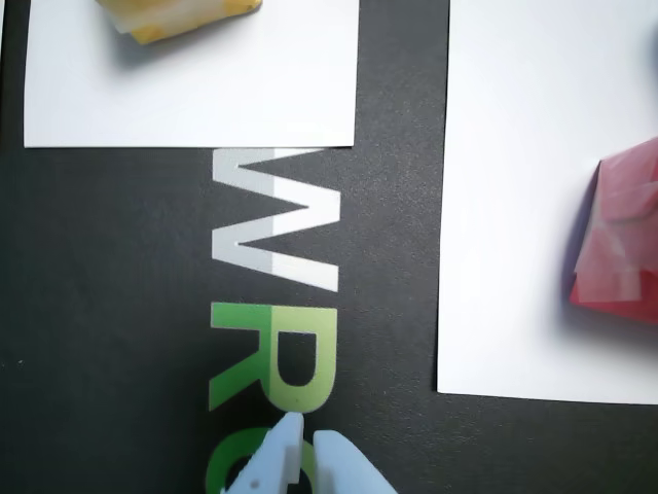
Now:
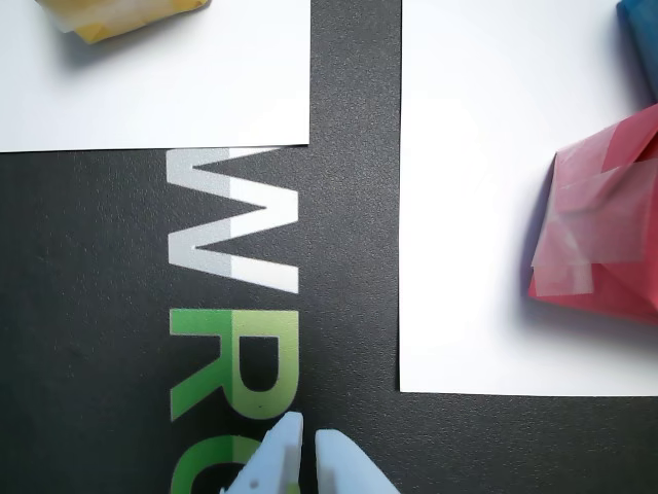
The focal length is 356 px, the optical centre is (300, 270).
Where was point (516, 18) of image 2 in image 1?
out of view
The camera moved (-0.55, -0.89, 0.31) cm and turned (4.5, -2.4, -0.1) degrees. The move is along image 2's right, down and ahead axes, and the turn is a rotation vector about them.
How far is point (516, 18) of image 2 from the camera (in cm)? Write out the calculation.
Same point in image 1: out of view, so can't triangulate
Estimated depth ≈ 10.4 cm
